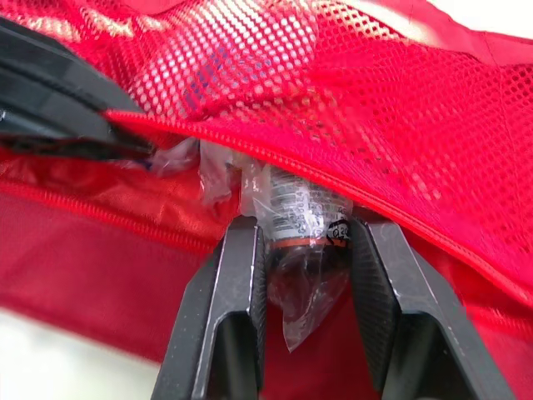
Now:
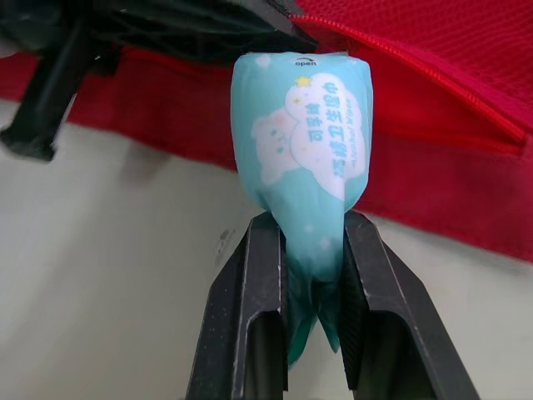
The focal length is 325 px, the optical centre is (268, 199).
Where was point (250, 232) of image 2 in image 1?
on the gripper
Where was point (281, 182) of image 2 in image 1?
moved
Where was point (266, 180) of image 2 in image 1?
moved
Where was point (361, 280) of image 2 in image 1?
on the gripper
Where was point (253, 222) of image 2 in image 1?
on the gripper
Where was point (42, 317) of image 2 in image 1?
out of view
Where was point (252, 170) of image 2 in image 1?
moved
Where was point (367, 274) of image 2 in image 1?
on the gripper
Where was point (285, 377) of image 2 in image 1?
on the gripper
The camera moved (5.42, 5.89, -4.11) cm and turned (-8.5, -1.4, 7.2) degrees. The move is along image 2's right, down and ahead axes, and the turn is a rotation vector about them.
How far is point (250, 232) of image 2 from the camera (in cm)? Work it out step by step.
In image 1: it moves with the camera, so can't triangulate
Depth by eye: about 6.9 cm
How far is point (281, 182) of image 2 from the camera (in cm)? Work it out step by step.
In image 1: it moved, so can't triangulate
Depth by eye: about 7.3 cm
